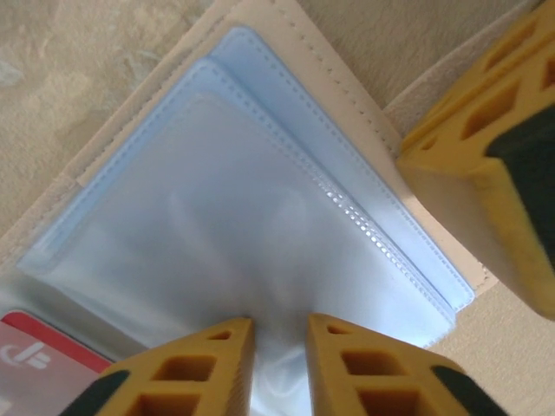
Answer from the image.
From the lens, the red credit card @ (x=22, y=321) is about 7.7 cm away.
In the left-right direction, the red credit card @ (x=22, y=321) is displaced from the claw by 5.9 cm to the left.
